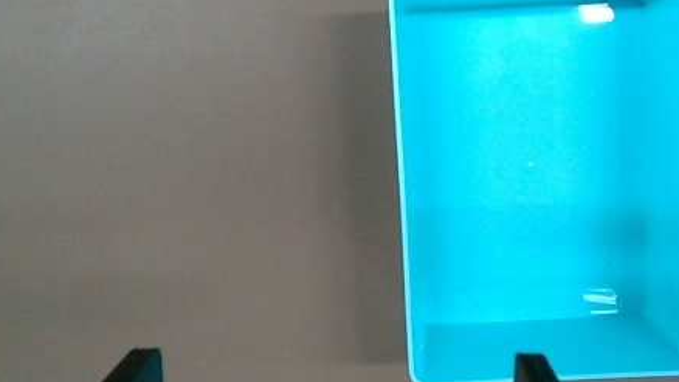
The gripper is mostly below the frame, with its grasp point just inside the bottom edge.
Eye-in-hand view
> How distant is the turquoise bin at [554, 90] from the gripper fingertips?
A) 734mm
B) 428mm
B)
